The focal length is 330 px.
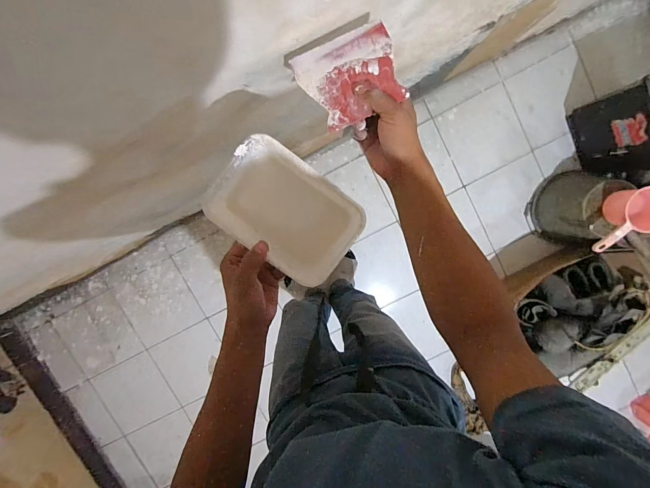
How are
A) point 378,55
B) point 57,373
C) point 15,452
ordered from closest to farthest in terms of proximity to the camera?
point 378,55 < point 15,452 < point 57,373

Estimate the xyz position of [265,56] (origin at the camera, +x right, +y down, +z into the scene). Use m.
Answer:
(-0.073, -0.232, 0.406)

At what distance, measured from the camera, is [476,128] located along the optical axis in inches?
50.19

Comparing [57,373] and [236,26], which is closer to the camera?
[236,26]

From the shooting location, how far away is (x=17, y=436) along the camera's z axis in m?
1.165

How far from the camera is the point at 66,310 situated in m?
1.348

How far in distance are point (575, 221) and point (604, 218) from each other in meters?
0.079

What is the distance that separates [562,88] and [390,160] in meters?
1.265

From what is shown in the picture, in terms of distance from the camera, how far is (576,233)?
114.7 cm

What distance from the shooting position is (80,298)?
4.377ft

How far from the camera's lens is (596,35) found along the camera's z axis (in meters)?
1.233

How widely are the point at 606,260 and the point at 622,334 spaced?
0.788ft

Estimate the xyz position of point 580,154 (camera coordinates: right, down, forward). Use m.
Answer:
(1.005, -0.353, 1.291)

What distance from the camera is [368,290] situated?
142.2cm

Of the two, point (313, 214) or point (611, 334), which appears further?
point (611, 334)

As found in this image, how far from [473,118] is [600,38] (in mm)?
549

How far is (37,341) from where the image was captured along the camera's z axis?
134.8 centimetres

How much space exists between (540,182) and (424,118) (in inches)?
20.29

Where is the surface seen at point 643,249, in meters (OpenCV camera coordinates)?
(1.139, 0.021, 1.175)

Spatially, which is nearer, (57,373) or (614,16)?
(614,16)

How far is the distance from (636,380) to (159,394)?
6.737 feet

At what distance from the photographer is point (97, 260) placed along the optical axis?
108.3 centimetres

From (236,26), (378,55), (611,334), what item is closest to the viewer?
(236,26)
